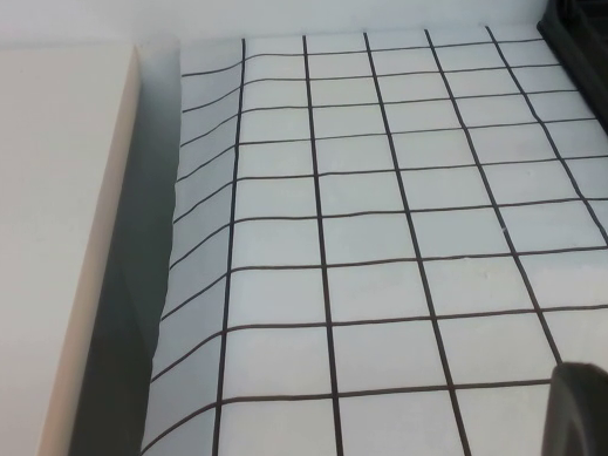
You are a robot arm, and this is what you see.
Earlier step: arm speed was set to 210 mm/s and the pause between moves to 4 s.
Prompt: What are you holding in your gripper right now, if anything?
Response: Nothing that can be seen

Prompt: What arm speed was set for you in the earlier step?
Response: 210 mm/s

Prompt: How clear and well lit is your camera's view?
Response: The view is bright and evenly lit, though a little soft in detail.

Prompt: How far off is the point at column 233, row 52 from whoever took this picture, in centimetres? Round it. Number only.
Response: 51

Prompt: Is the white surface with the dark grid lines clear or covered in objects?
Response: Mostly clear

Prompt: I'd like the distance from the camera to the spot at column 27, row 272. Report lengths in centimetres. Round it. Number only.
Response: 34

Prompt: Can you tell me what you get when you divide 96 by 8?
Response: Dividing 96 by 8 gives 12.

